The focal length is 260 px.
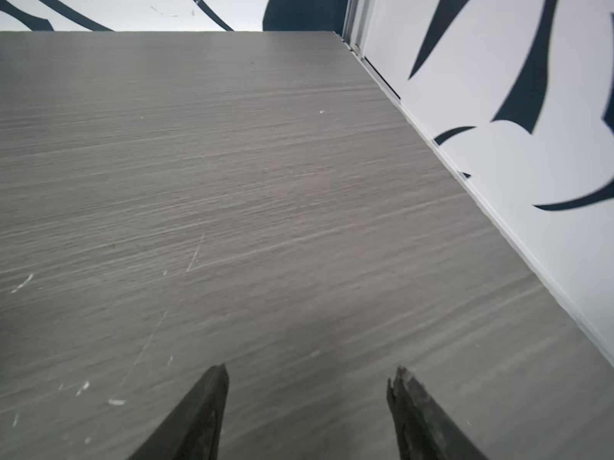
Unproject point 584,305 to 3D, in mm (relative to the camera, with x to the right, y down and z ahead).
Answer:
(246, 63, 217)

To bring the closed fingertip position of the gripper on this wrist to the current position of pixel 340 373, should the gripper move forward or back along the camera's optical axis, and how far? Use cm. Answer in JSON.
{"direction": "forward", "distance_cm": 4.9}

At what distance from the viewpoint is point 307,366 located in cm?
14.5

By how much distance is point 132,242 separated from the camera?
17.7cm

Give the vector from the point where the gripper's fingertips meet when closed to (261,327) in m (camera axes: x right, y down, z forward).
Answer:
(-0.031, 0.003, 0.060)

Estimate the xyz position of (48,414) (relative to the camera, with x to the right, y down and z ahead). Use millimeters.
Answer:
(-121, 81, 125)

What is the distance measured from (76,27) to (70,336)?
416 mm

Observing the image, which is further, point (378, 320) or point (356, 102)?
point (356, 102)

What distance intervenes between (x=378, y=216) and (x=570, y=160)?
0.175 meters

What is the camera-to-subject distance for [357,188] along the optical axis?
231 millimetres

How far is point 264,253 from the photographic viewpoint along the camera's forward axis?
0.598ft

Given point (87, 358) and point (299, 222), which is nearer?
point (87, 358)

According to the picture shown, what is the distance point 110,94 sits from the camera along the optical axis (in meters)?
0.265

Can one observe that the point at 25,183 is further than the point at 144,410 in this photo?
Yes

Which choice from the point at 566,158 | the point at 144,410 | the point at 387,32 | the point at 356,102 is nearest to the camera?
the point at 144,410

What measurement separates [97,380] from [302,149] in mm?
212

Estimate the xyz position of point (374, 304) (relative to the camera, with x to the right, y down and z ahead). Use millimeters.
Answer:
(45, 47, 170)

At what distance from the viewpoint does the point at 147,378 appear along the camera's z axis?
0.136m

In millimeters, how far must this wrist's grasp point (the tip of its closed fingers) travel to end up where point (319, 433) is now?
56

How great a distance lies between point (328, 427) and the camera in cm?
13.0

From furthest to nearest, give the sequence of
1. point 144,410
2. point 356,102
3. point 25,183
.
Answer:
point 356,102, point 25,183, point 144,410

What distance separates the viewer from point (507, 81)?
251mm

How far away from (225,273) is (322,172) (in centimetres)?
12.1

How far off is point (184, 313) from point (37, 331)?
73mm

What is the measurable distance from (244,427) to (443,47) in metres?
0.406

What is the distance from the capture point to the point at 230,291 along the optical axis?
16.5cm

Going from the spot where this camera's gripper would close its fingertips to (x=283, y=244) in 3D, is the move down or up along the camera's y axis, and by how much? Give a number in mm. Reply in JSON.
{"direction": "up", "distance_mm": 41}
